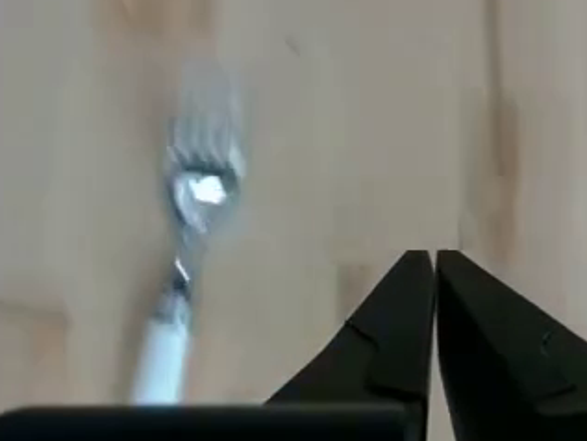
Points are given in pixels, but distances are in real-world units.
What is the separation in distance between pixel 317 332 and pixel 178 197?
0.066 metres

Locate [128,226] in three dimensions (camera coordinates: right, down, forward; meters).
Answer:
(-0.054, 0.002, 0.211)

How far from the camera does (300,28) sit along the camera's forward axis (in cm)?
21.1

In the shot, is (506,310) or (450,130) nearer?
(506,310)

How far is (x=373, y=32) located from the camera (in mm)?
211

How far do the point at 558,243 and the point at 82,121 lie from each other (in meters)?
0.172

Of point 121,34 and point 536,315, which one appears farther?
point 121,34

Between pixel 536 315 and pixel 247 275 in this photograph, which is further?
pixel 247 275

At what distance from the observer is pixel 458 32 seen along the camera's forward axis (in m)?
0.210

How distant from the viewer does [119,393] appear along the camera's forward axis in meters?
0.210

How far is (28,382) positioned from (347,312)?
0.343ft

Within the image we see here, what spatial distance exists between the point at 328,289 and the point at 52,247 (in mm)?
92

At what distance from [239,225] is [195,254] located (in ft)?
0.058

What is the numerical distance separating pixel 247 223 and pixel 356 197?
3.8cm

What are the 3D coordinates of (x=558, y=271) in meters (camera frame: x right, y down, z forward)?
(0.096, 0.019, 0.209)

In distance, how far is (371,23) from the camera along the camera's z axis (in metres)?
0.211

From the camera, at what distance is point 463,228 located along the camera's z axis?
0.210 metres

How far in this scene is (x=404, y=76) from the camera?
0.210 m

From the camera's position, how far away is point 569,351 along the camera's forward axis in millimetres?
66

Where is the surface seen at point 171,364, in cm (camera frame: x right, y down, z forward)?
(-3.9, 4.7, 21.0)

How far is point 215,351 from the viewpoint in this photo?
210 mm
